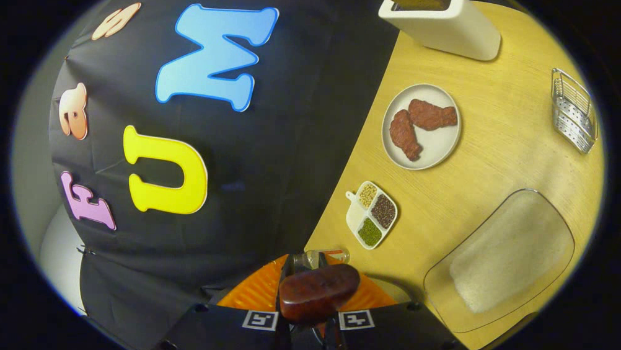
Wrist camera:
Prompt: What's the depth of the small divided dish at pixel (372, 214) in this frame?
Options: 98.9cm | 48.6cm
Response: 48.6cm

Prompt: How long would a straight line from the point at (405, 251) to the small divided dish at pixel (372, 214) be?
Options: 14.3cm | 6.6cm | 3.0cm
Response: 14.3cm

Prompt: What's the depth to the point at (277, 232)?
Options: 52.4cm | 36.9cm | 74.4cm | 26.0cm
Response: 74.4cm

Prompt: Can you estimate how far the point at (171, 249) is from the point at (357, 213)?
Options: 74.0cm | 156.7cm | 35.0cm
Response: 74.0cm

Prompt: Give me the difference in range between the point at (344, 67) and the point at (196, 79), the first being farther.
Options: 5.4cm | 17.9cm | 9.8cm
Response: 9.8cm

